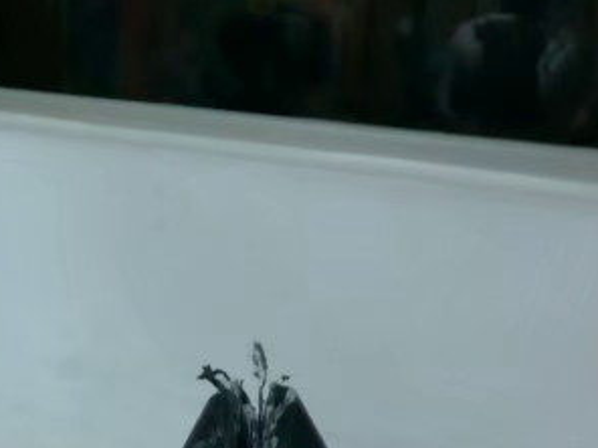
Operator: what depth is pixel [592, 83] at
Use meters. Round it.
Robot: approximately 0.51 meters
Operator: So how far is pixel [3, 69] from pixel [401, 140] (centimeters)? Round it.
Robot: approximately 43 centimeters
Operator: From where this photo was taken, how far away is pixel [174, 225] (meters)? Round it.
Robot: approximately 0.51 meters
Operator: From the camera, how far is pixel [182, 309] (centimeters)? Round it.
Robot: approximately 52 centimeters
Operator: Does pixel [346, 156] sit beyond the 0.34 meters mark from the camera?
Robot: yes
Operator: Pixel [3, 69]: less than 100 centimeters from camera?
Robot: yes
